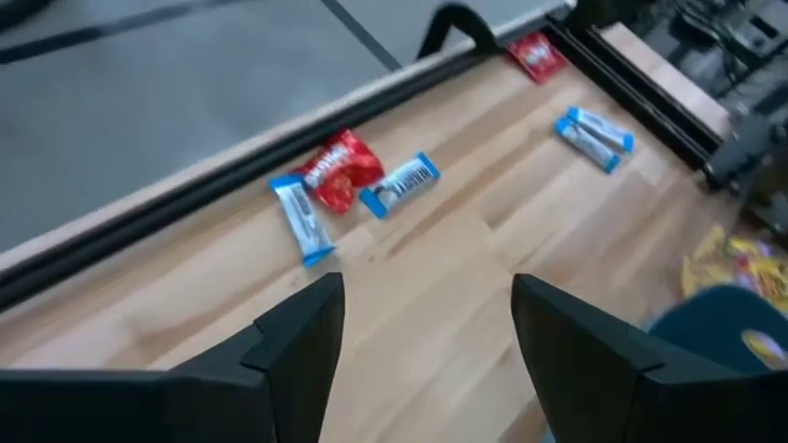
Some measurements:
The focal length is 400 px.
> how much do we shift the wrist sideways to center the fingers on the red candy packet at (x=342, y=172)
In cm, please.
Compared with the fingertips, the red candy packet at (x=342, y=172) sits off to the side by 6.4 cm to the left.
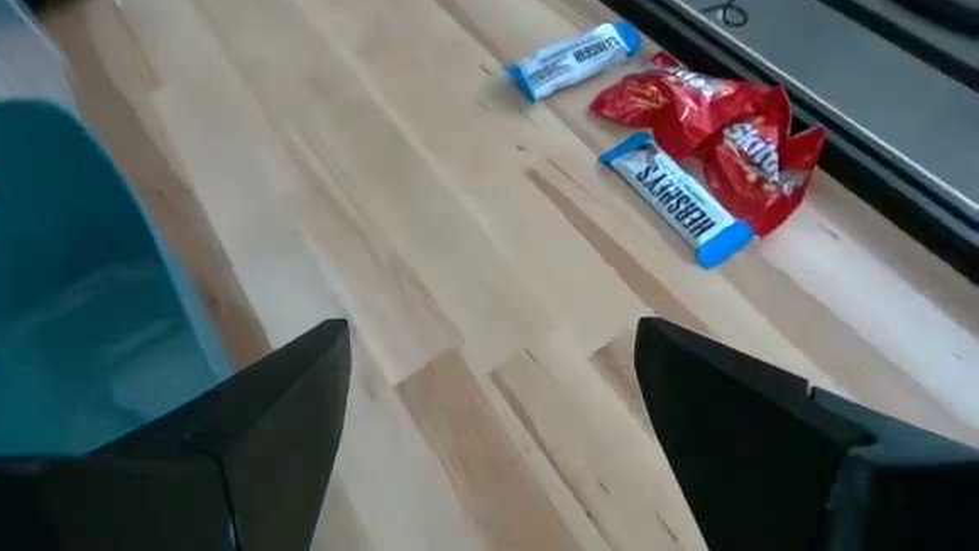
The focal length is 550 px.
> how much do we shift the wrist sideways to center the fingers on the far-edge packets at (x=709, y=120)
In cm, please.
Compared with the fingertips, the far-edge packets at (x=709, y=120) sits off to the side by 14.1 cm to the right.
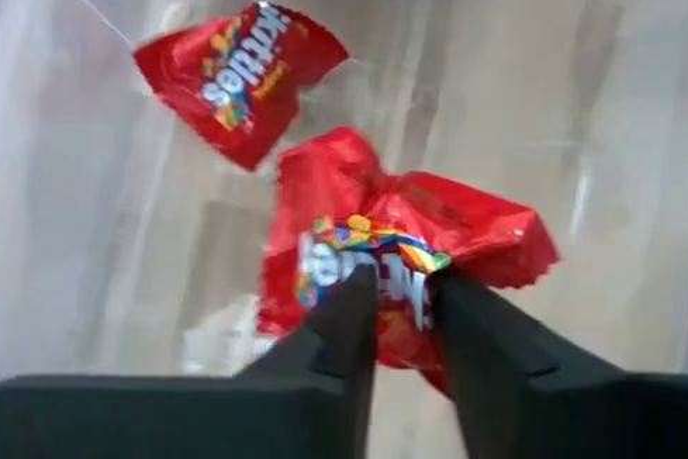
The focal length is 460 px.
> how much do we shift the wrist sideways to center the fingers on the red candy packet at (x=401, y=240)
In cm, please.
Compared with the fingertips, the red candy packet at (x=401, y=240) sits off to the side by 0.3 cm to the left.
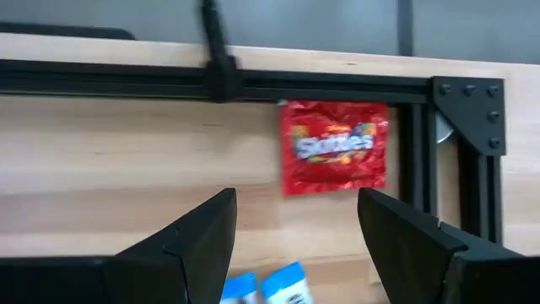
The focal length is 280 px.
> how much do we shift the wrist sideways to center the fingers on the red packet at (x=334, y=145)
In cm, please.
Compared with the fingertips, the red packet at (x=334, y=145) sits off to the side by 3.5 cm to the right.
